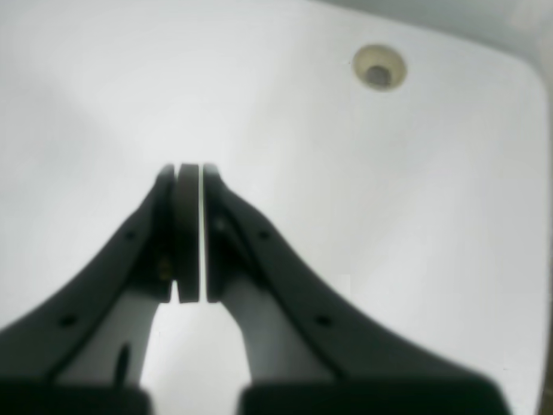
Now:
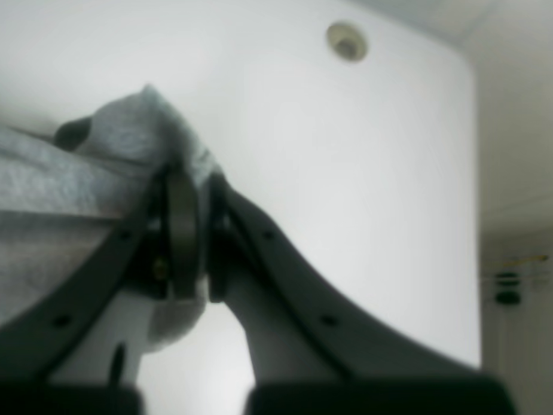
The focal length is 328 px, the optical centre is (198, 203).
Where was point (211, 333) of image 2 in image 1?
[206, 382]
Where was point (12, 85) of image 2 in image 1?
[40, 142]
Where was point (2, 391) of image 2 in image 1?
on the gripper
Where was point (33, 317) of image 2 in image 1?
on the gripper
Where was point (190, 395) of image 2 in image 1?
out of view
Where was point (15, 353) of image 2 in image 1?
on the gripper
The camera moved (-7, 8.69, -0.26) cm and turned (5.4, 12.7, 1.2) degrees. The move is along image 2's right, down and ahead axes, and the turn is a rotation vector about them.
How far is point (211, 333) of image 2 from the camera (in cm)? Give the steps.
Same point in image 1: (206, 382)
Lens distortion: small
Without the rotation = (206, 382) rotated by (-5.4, -12.7, -1.2) degrees = (135, 429)
Shift in y = 429 - 333 = 96 px
Pixels from centre = 429 - 203 = 226 px
Depth = (focal length * move down - pixels from centre * move ahead) / shift = (328 * 8.69 - 226 * (-0.26)) / 96 = (2850.32 - (-58.76)) / 96 = 2909.08 / 96 = 30.3 cm
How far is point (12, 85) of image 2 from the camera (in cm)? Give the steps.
Same point in image 1: (40, 142)
Lens distortion: small
Without the rotation = (40, 142) rotated by (-5.4, -12.7, -1.2) degrees = (-60, 172)
Shift in y = 172 - 85 = 87 px
Pixels from centre = 172 - 203 = -31 px
Depth = (focal length * move down - pixels from centre * move ahead) / shift = (328 * 8.69 - (-31) * (-0.26)) / 87 = (2850.32 - 8.06) / 87 = 2842.26 / 87 = 32.7 cm
